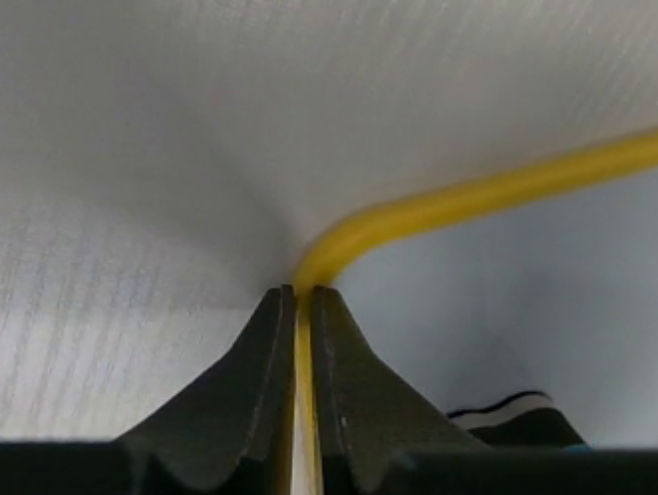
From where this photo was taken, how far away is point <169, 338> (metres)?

That's 0.148 metres.

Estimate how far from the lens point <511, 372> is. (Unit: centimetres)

19.0 centimetres, roughly.

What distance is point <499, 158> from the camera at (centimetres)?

I'd estimate 14.9 centimetres.

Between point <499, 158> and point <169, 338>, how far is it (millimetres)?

Best guess: 72 millimetres.

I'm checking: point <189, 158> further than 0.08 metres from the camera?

yep

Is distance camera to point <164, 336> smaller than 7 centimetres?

nope

